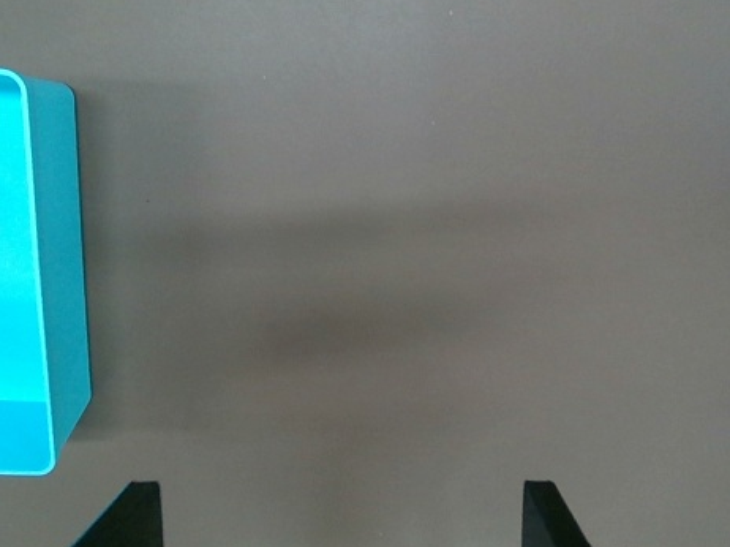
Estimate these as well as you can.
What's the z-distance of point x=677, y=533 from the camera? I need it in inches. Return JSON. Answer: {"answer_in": 27.0}
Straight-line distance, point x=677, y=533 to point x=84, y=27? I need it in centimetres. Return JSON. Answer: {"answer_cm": 78.6}
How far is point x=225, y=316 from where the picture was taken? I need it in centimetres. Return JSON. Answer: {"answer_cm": 57.9}
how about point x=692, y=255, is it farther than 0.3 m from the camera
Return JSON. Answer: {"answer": true}
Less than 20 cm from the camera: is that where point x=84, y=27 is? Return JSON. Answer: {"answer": false}
